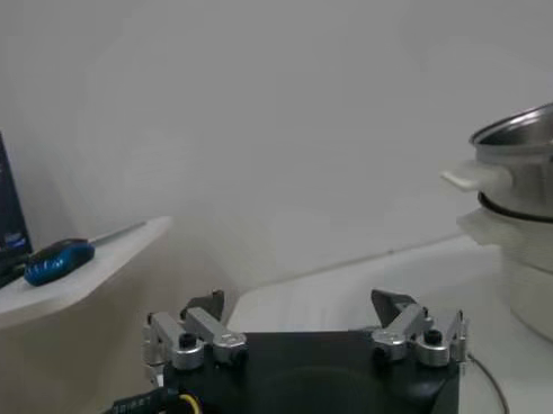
Q1. Checking: how far is the spot at pixel (37, 141) from my camera right now? (in inches)
A1. 29.7

Q2. Can you see whether the spot at pixel (549, 350) or the spot at pixel (97, 47) is farther from the camera?
A2. spot at pixel (97, 47)

Q3. What distance separates the spot at pixel (461, 110) from the camera? (in inches)
A3. 26.0

Q4. distance camera the spot at pixel (439, 226)
(in inches)
A4. 28.0

Q5. What's the z-distance of the spot at pixel (411, 59) from the camera? (in inches)
A5. 25.5

Q6. I want to know how far the spot at pixel (277, 176) is from the camera. (in inches)
A6. 28.3

Q7. distance from the spot at pixel (37, 141) to the spot at pixel (461, 110)? (in inches)
A7. 32.5

